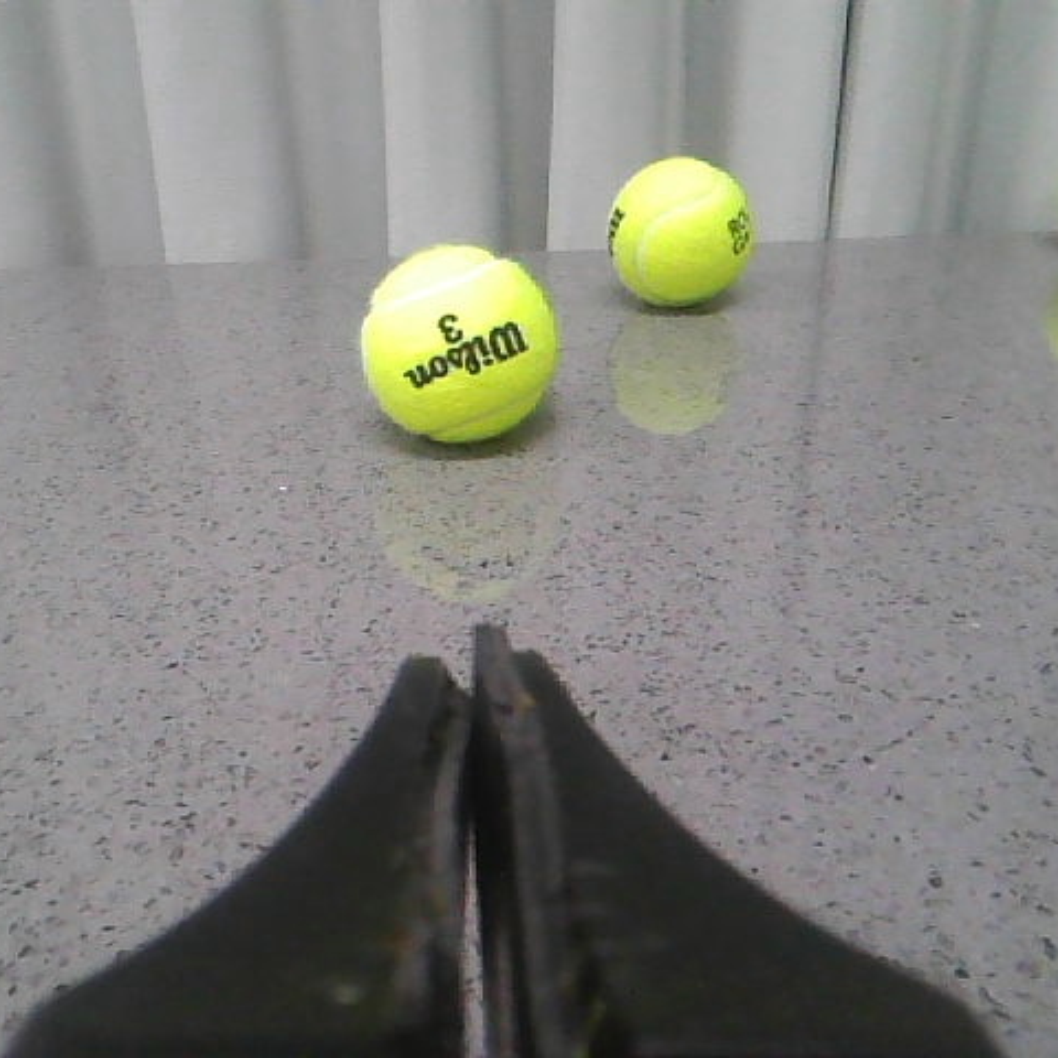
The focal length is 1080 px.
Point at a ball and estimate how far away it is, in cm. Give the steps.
Location: (457, 329)
Edges: (459, 245), (459, 441)
Size in pixels = 441 − 245 = 196 px
Actual size ≈ 6.8 cm
Distance from the camera = focal length × actual size ÷ size in pixels = 1080 × 6.8 ÷ 196 = 37.5 cm
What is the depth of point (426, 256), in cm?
38.1
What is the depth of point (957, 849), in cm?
20.3
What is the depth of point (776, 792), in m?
0.219
